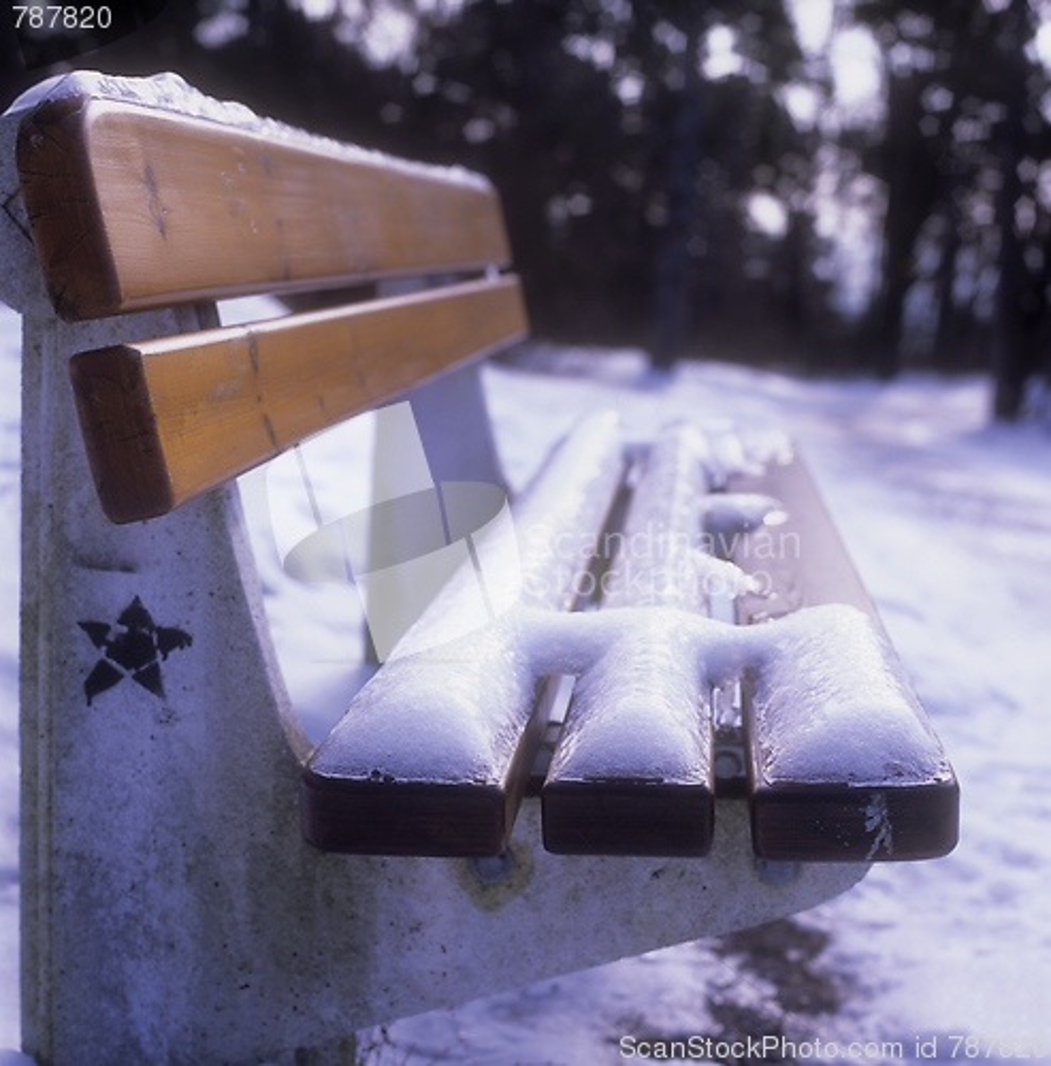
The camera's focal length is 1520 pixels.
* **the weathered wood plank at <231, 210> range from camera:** 1.5 m
